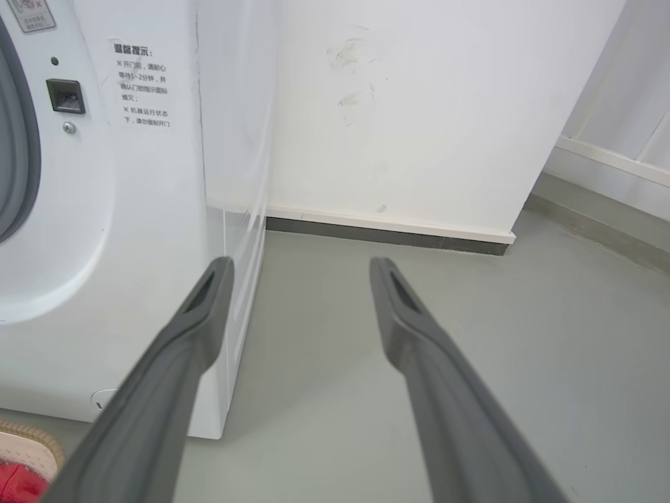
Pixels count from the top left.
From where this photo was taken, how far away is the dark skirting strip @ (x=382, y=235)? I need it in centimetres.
98.4 cm.
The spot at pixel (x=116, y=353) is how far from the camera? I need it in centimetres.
Maybe 35.5 cm.
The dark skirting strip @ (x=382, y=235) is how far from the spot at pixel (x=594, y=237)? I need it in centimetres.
Roughly 74.5 cm.
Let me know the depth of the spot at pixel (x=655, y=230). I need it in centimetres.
I'd say 119.2 cm.
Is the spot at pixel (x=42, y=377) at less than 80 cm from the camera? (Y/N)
Y
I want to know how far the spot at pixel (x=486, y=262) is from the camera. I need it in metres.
That's 1.001 m.
